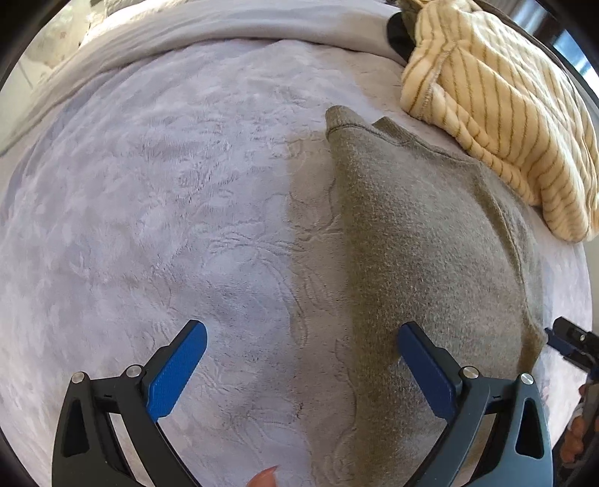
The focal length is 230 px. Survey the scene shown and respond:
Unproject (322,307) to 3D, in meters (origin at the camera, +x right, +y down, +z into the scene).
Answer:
(0.013, 0.034, 0.147)

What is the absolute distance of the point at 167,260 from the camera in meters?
0.141

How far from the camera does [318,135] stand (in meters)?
0.178

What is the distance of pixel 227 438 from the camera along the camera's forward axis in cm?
11.4

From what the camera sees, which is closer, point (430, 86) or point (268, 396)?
point (268, 396)

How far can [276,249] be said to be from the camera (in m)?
0.152

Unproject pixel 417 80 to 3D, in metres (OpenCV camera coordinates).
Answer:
(0.124, -0.188, 0.171)

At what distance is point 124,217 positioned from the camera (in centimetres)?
14.3

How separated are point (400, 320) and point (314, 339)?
56mm

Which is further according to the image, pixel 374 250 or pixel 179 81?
pixel 179 81

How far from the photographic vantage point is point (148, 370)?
0.064 metres

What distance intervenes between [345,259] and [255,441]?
14.2cm

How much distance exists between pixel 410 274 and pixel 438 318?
3.3 centimetres

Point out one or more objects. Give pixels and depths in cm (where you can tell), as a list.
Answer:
- cream striped fleece [498, 112]
- grey-green knit garment [431, 243]: 13.0 cm
- pale embossed blanket [150, 209]: 14.7 cm

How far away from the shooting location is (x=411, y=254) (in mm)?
126

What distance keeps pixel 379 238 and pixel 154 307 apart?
15.5cm

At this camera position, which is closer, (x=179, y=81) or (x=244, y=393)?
(x=244, y=393)

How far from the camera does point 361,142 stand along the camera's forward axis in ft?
0.518
